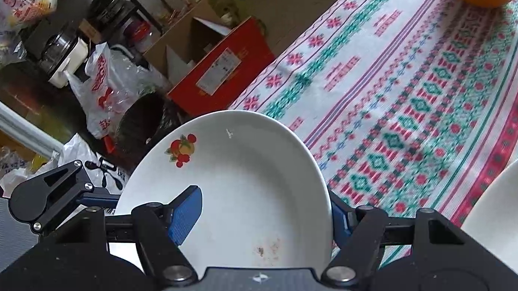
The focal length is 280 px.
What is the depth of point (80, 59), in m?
1.015
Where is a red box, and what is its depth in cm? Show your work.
Position in the image: (224, 67)
Opposite edges: (169, 97), (248, 18)
Span in the image = √((248 − 169)² + (97 − 18)²) = 112 px
Actual span ≈ 29.7 cm
Depth = focal length × actual span / span in the image = 280 × 29.7 / 112 = 74.2 cm
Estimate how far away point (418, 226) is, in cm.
7.6
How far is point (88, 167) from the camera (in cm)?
66.7
